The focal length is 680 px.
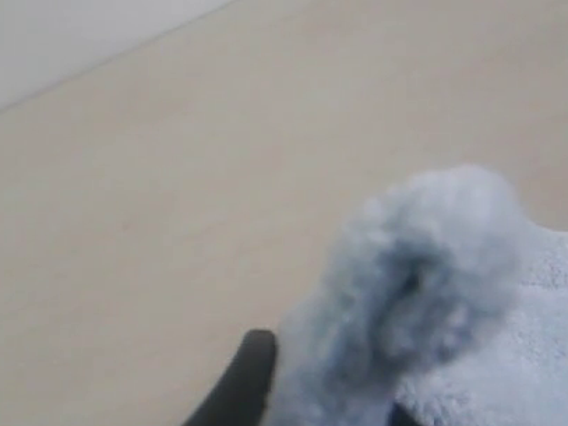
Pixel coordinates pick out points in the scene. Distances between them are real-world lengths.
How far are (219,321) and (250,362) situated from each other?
0.923ft

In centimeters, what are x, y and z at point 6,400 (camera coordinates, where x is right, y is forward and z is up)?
(-16.2, 40.4, -10.9)

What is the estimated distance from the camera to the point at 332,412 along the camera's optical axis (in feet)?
0.283

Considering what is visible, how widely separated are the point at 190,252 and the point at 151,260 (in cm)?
2.8

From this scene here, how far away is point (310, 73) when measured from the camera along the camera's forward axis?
48.0cm

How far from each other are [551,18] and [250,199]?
0.212m

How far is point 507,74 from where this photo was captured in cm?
40.5

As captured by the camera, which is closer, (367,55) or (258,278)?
(258,278)

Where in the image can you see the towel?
[406, 285]

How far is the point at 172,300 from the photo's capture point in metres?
0.401

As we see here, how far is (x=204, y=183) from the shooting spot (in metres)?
0.452

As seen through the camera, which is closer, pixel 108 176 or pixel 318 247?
pixel 318 247

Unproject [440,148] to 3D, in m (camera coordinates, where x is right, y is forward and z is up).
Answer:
(0.089, 0.391, 0.036)

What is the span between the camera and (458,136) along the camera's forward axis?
1.283 ft

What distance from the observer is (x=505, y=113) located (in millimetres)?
387

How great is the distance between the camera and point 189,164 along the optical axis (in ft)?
1.543

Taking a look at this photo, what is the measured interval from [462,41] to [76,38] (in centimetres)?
31.0

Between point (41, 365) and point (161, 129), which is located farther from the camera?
point (161, 129)
